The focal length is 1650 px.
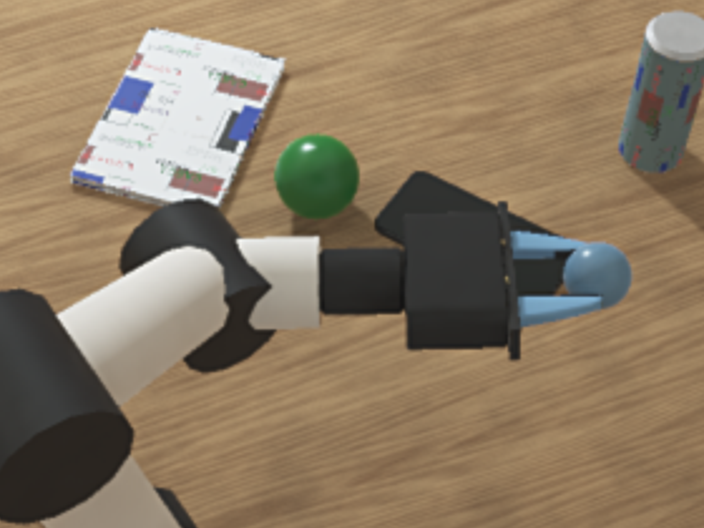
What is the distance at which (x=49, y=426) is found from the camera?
68.6 cm

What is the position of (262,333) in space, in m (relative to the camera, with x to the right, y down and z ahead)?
(-0.053, 0.041, 0.986)

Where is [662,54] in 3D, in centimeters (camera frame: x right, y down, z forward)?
(23.3, -15.7, 125.2)

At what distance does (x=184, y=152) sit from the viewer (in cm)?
133.5

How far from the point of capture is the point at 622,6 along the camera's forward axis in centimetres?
147.5

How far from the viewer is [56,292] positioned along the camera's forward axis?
49.32 inches

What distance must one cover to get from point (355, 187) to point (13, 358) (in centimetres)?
60.1

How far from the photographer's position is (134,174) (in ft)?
4.323

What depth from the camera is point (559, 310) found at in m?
0.952

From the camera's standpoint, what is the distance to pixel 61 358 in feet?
2.345

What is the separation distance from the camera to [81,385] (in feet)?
2.318

